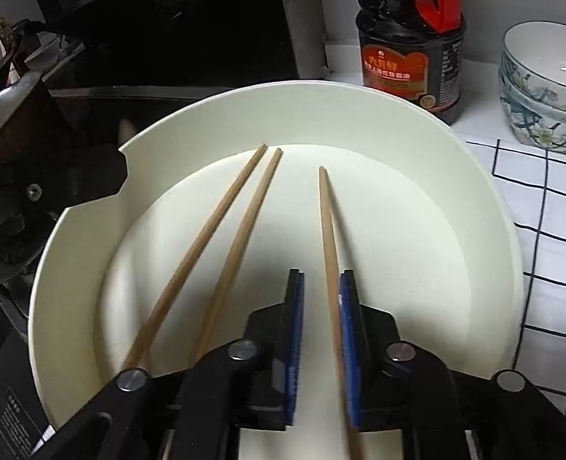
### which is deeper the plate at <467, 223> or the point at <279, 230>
The point at <279, 230> is the more distant one.

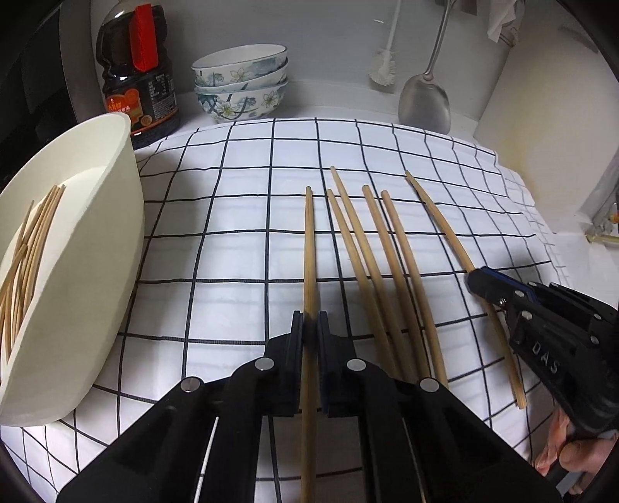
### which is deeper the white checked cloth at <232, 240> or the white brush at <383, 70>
The white brush is the more distant one.

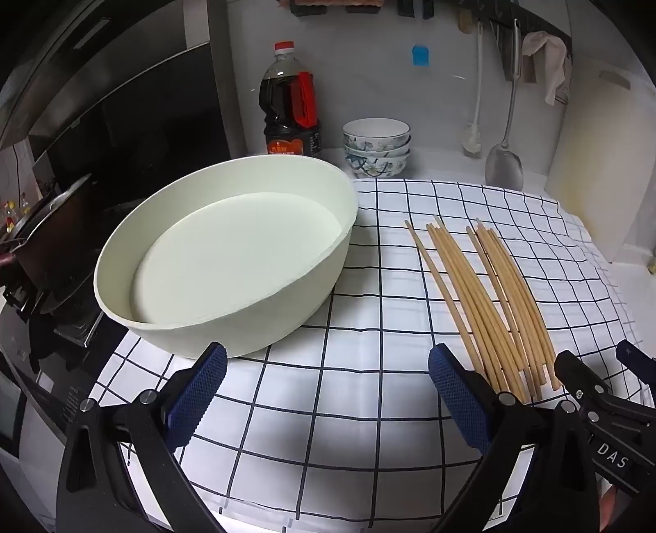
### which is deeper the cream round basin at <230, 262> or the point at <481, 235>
The point at <481, 235> is the more distant one.

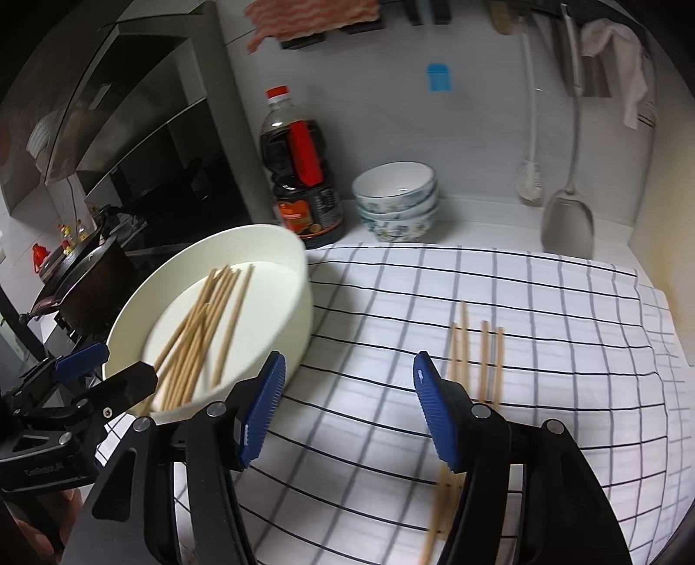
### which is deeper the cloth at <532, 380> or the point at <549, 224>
The point at <549, 224> is the more distant one.

